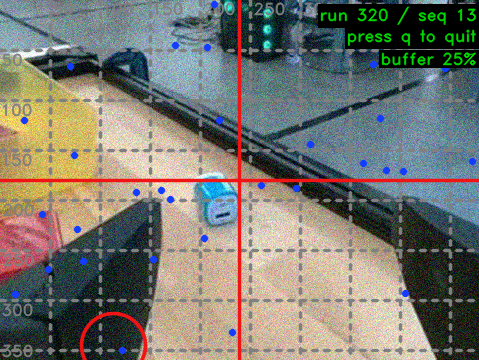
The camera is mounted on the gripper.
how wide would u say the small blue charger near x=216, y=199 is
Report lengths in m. In reality, the small blue charger near x=216, y=199 is 0.036 m wide.
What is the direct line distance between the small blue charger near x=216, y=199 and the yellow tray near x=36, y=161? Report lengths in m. Going straight from the small blue charger near x=216, y=199 to the yellow tray near x=36, y=161 covers 0.167 m.
